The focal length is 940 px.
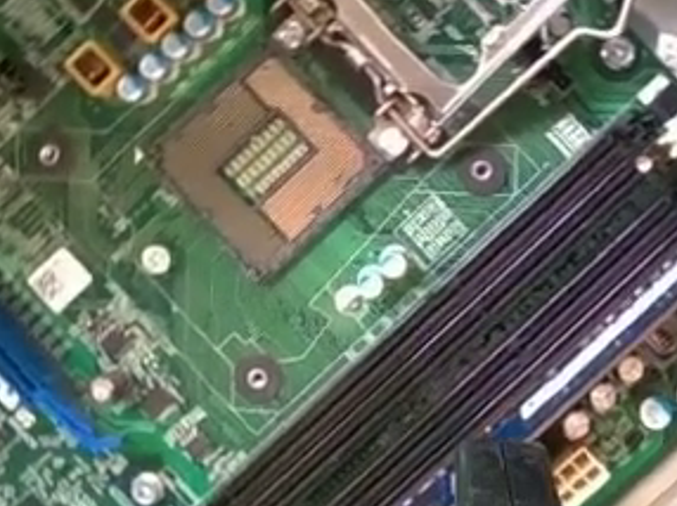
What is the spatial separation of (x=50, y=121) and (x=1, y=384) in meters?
0.066

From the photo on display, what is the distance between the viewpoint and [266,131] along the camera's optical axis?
0.228 metres

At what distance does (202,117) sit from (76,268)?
1.92 inches

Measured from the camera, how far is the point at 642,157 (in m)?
0.211

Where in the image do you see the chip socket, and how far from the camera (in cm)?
[268,147], 22.8 cm

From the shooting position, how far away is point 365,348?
230 mm

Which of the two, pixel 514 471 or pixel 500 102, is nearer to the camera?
pixel 514 471

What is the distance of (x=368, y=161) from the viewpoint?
0.731 ft

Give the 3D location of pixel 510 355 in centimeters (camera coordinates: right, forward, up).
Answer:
(4.1, 22.0, -2.4)

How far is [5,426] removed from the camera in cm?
24.4

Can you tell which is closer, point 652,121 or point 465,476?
point 465,476

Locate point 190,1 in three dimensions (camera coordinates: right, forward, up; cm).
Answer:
(-3.5, 22.7, 6.1)

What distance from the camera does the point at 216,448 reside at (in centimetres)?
23.8

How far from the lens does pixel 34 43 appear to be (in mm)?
233

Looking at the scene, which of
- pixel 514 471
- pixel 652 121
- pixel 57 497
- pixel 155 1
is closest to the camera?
pixel 514 471

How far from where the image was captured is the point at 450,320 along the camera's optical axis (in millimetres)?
222

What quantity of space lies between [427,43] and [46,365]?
12.0cm

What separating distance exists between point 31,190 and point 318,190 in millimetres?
71
